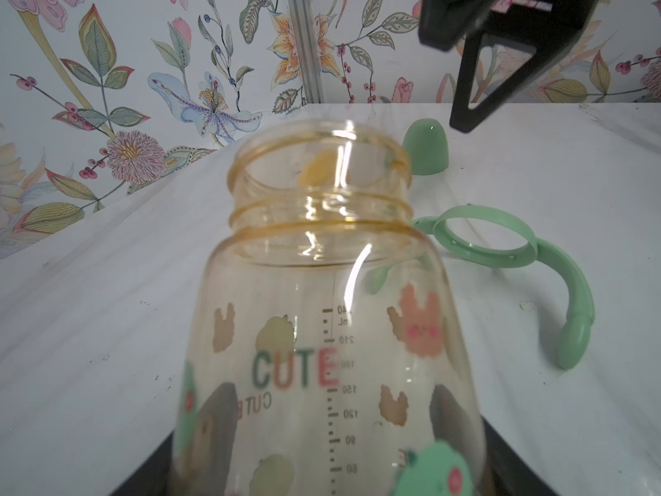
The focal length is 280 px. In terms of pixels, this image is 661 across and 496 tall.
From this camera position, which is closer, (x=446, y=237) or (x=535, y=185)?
(x=446, y=237)

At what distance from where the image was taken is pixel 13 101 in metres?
0.364

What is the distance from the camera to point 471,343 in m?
0.167

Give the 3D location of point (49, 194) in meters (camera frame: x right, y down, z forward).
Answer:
(-0.398, -0.072, 0.406)

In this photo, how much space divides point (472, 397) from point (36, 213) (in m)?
0.558

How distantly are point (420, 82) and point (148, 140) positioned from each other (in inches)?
21.76

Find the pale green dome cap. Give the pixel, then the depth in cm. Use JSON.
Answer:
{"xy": [425, 149], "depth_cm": 31.8}

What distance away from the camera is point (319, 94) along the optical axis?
2.446ft

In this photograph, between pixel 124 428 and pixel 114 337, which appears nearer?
pixel 124 428

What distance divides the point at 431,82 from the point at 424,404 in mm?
654

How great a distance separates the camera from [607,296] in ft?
0.566

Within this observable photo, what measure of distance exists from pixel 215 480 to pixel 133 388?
152 millimetres

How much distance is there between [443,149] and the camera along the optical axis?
1.058 feet

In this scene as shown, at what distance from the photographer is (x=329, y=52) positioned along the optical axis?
26.62 inches

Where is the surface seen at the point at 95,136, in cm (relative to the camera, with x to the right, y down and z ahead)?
(-36.1, -16.2, 43.6)

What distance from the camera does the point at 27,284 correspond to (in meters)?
0.297

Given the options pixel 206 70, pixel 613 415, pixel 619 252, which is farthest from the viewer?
pixel 206 70

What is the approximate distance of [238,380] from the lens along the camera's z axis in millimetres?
114
